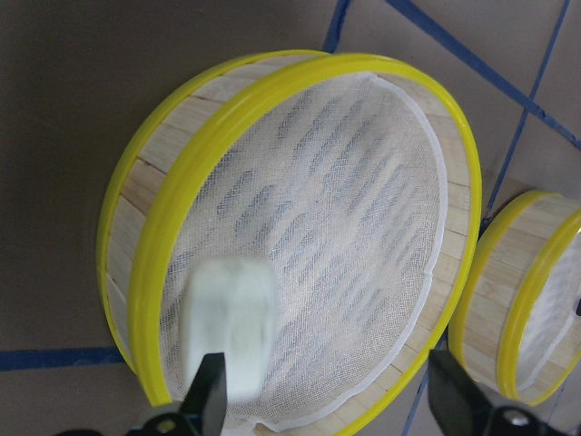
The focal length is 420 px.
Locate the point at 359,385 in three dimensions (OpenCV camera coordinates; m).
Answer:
(0.044, 0.110, 0.281)

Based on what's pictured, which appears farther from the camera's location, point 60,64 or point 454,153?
point 454,153

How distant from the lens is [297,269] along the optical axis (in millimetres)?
240

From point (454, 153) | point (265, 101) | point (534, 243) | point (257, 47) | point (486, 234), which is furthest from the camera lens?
point (486, 234)

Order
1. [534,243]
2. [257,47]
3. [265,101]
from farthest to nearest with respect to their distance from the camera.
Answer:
[534,243]
[257,47]
[265,101]

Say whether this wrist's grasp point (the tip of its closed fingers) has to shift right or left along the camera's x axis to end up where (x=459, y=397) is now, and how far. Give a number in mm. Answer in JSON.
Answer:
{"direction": "right", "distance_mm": 34}

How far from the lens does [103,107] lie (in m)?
0.185

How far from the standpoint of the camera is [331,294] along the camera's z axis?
0.264 meters

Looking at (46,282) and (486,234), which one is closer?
(46,282)

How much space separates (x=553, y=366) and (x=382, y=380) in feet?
1.002

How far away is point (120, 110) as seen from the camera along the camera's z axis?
0.189 m

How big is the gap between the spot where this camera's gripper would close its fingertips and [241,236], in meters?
0.080

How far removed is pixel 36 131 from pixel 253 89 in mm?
93

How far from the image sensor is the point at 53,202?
0.603ft

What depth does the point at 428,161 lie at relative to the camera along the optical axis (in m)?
0.270

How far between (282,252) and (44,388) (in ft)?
0.444

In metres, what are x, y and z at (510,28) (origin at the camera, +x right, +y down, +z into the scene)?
(0.176, -0.155, 0.340)

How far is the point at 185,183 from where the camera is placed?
150 mm

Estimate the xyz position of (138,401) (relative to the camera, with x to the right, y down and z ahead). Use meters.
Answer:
(-0.088, 0.103, 0.238)

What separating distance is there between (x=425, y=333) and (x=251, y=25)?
0.738 ft

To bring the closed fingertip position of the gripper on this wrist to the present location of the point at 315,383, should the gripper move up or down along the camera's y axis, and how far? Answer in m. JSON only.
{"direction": "down", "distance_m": 0.048}

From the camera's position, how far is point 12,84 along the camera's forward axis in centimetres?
16.3

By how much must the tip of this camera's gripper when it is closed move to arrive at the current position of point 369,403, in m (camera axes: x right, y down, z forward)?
(0.037, 0.062, 0.112)

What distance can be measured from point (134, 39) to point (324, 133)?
0.098 m

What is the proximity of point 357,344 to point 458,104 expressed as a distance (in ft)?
0.658

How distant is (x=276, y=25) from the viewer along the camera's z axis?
0.221 meters
